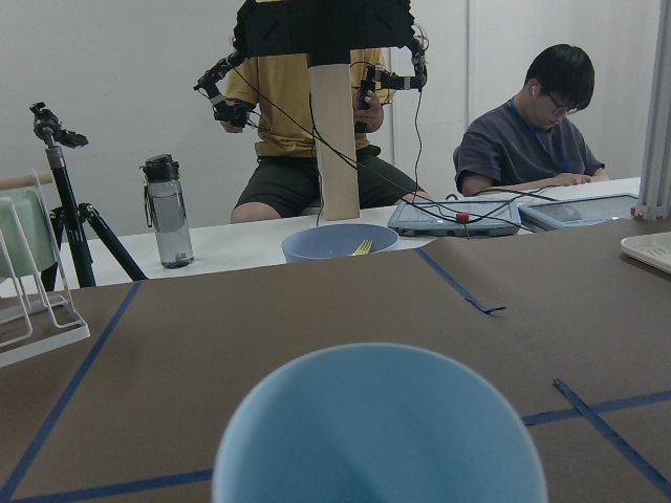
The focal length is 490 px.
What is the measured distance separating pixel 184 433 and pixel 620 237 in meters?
0.645

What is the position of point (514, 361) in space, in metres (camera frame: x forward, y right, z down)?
(0.425, 0.155, 0.093)

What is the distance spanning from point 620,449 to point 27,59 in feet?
8.504

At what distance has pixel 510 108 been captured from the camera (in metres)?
1.734

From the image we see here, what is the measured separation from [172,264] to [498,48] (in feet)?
7.282

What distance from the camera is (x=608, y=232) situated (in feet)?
2.390

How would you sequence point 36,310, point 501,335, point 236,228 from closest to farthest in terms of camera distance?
point 501,335
point 36,310
point 236,228

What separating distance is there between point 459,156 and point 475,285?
1.222 meters

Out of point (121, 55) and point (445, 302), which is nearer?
point (445, 302)

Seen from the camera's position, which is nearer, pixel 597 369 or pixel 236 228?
pixel 597 369

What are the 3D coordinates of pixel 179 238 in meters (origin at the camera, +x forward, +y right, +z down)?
(1.022, -0.327, -0.033)

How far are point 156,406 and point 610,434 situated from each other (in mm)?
342

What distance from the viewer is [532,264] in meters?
0.633

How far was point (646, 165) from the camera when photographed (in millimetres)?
737

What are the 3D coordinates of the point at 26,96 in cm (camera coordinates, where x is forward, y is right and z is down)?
(218.5, -139.3, -70.9)

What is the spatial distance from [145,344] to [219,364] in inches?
4.01

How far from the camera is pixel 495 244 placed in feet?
2.341

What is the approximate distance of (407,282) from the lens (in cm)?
60.8

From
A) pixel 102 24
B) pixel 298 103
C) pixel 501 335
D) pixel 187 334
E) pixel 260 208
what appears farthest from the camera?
pixel 102 24

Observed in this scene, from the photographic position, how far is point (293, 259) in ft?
2.512

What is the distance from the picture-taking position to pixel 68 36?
2.150m

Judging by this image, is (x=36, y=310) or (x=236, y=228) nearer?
(x=36, y=310)

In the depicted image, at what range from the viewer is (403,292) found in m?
0.578
